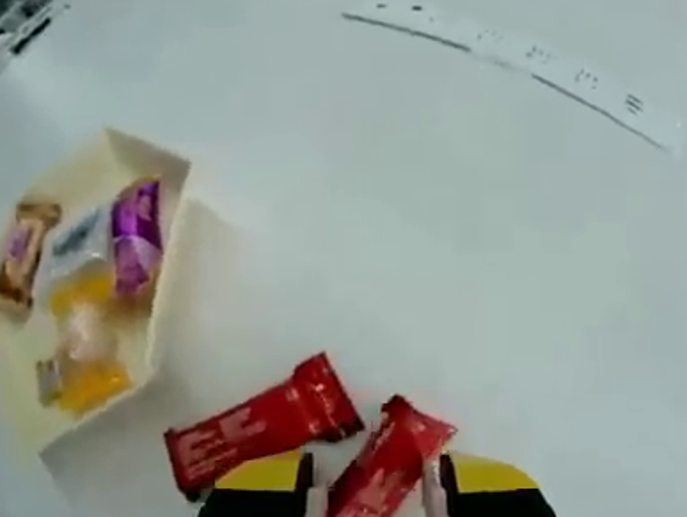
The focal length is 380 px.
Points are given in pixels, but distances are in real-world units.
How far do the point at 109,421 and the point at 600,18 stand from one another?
0.541 m

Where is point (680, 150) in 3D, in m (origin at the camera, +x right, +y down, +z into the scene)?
(0.247, -0.090, 0.188)

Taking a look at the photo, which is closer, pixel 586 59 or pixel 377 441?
pixel 377 441

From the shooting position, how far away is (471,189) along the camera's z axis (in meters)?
0.194

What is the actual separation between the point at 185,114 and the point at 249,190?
0.112 m

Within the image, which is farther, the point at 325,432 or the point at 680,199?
the point at 680,199

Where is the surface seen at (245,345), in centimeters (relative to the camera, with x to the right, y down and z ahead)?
(-4.8, 4.1, 17.4)

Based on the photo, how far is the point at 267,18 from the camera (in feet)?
1.039

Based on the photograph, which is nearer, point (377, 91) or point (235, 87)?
point (377, 91)

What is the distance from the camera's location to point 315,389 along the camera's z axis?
0.490 ft

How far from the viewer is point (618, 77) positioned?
0.741 feet

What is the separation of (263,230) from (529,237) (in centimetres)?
14.1

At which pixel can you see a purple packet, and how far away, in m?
[137,235], 0.187 m

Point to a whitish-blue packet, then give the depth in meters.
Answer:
(77,235), 0.204 meters

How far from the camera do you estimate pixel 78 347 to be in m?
0.160

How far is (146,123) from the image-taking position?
0.883ft

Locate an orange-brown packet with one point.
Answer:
[25,251]

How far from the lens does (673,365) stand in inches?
5.25

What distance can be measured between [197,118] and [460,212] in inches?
7.96

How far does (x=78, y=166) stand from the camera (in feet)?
0.758
